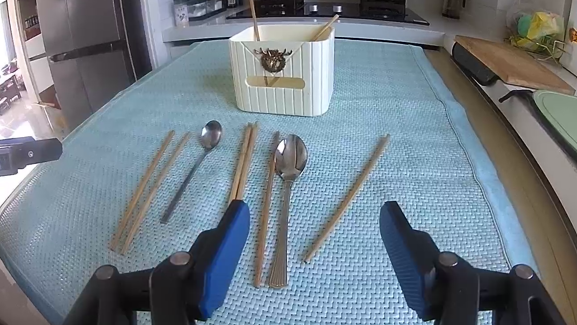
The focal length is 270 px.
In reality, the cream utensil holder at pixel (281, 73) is 16 cm wide.
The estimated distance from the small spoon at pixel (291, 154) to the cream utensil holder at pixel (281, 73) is 14 cm.
